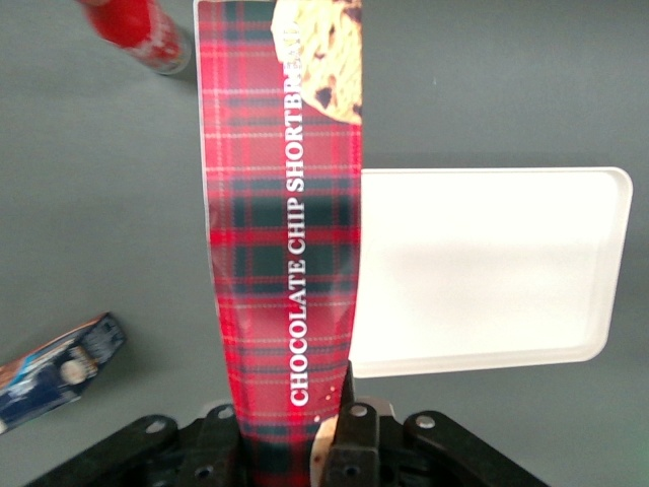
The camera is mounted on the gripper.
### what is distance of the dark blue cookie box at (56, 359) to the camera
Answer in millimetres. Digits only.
373

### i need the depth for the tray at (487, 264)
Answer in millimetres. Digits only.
498

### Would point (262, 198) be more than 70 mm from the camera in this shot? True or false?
True

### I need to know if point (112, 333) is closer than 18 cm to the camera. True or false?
False

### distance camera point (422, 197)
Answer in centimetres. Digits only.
47.0

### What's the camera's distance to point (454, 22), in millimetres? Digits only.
434

